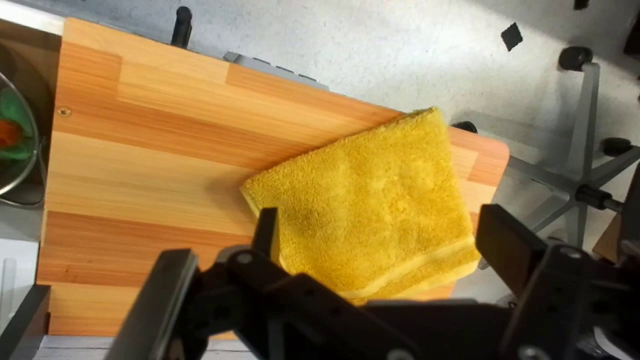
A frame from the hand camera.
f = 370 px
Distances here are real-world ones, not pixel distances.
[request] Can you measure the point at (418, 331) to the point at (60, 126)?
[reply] 0.270 metres
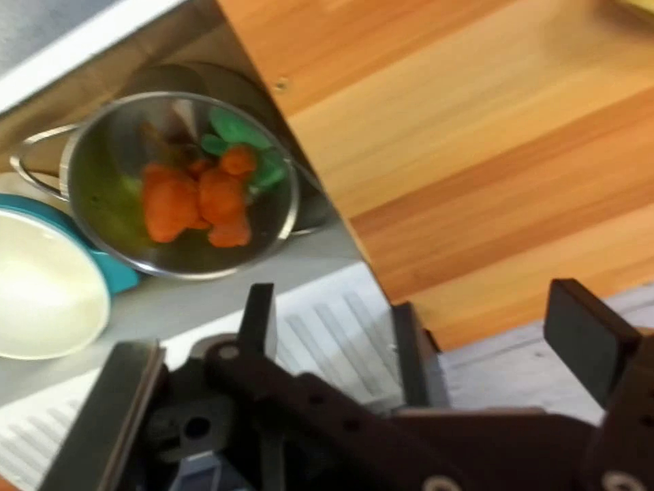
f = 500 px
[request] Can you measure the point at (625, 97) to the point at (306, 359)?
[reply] 0.216 metres
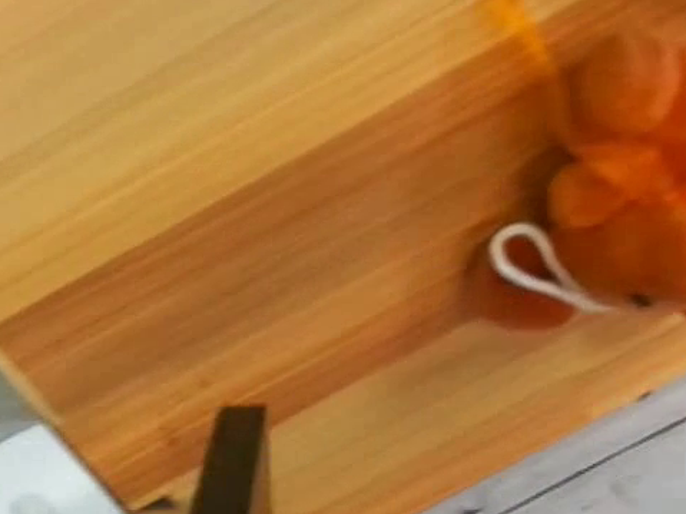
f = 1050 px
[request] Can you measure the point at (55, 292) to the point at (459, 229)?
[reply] 0.089 metres
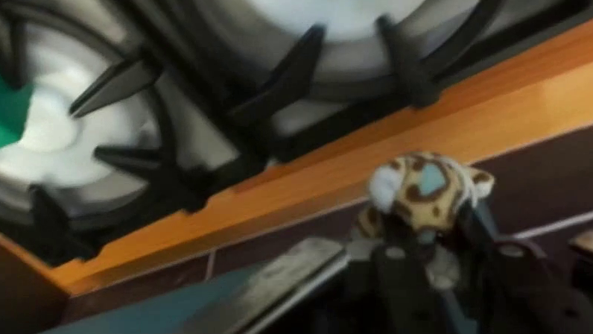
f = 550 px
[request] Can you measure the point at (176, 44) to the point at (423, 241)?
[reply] 0.111 metres
